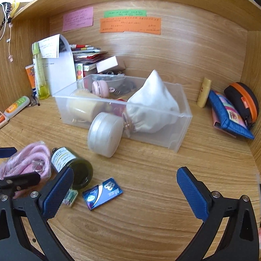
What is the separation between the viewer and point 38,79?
306 mm

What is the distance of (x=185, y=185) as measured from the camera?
8.5 cm

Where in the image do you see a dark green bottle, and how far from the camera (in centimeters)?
[72, 164], 12.6 centimeters

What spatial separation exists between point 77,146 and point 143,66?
1.081 feet

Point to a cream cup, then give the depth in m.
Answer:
(80, 106), 0.208 m

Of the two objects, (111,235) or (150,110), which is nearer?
(111,235)

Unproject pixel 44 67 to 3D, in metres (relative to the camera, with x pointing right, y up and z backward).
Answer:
(-0.307, 0.231, -0.323)

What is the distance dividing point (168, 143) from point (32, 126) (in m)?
0.312

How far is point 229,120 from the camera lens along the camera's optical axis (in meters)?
0.215

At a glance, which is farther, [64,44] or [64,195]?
[64,44]

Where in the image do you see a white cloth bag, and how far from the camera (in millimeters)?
[152,104], 191 millimeters

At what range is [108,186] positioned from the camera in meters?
0.145

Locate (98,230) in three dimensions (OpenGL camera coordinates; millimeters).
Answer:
(-35, -114, -103)

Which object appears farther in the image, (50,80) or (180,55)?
(50,80)

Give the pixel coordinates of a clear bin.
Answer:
(176, 128)

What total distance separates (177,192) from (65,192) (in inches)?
5.56

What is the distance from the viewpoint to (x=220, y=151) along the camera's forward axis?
8.30 inches

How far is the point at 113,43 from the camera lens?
348mm

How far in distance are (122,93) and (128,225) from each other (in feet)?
1.027

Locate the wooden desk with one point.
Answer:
[156,180]

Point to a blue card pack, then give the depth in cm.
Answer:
(102, 193), 13.6 cm

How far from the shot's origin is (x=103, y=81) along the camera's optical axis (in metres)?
0.291

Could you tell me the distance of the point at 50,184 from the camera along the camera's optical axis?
0.068m
